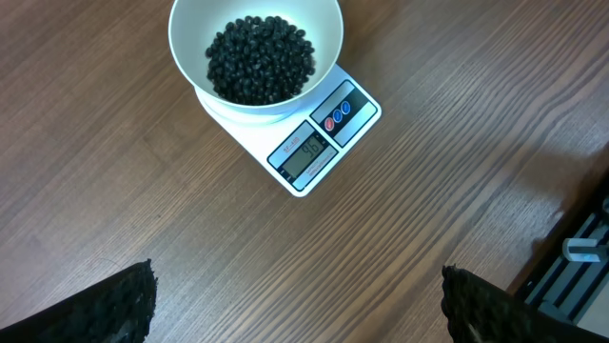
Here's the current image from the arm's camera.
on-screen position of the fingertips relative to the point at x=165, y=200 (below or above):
Below.
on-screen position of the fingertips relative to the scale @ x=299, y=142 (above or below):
Below.
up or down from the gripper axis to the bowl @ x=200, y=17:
Up.
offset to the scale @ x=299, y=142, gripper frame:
Left: 0.007 m / down: 0.056 m / forward: 0.268 m.
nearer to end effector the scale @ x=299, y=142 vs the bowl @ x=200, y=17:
The scale.
